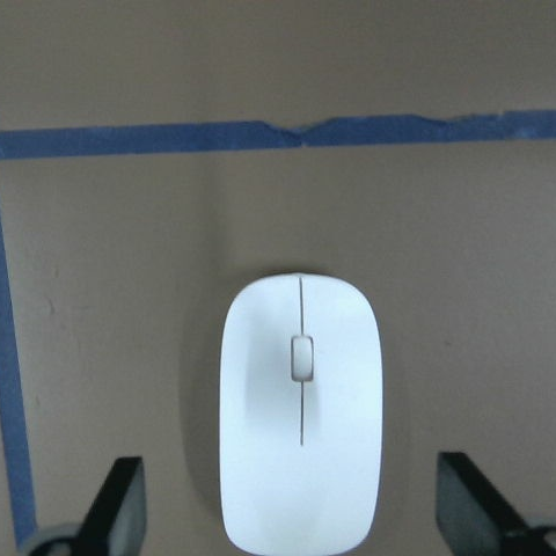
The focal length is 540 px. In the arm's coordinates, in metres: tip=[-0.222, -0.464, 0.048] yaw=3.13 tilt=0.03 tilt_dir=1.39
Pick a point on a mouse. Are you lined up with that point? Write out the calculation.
Mouse: at (300, 358)
Where the gripper would land: (281, 422)
Error right in the picture ≈ 0.007 m
Error up in the picture ≈ 0.024 m
Picture right, in the arm's axes = (cos(yaw), sin(yaw)) = (cos(3.13), sin(3.13)) = (-1.000, 0.012)
Picture up, in the arm's axes = (-sin(yaw), cos(yaw)) = (-0.012, -1.000)
Move = error right * picture right + error up * picture up = 0.007 * (-1.000, 0.012) + 0.024 * (-0.012, -1.000) = (-0.007, -0.024) m
Target = tip + move = (-0.222, -0.464) + (-0.007, -0.024) = (-0.229, -0.488) m
Length of the move = sqrt((-0.007)^2 + (-0.024)^2) = 0.025 m
Lined up (within 0.02 m)? 0.025 >= 0.02, so no
